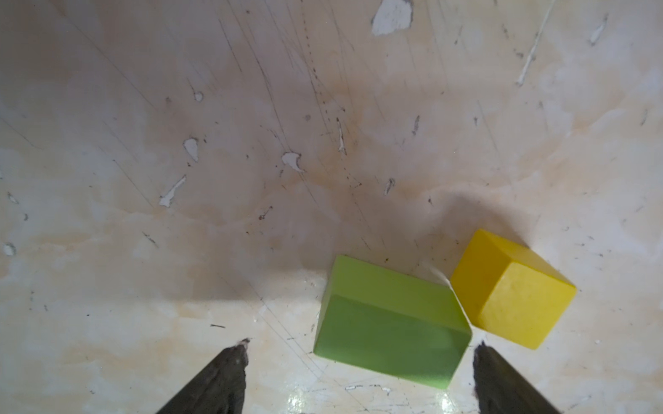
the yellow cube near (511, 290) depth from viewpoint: 8.4 centimetres
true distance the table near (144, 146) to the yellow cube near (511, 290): 13.2 centimetres
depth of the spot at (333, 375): 13.1 centimetres
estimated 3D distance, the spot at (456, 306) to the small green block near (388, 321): 3.0 centimetres
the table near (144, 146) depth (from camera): 10.6 centimetres
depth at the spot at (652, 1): 7.8 centimetres
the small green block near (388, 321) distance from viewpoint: 9.2 centimetres
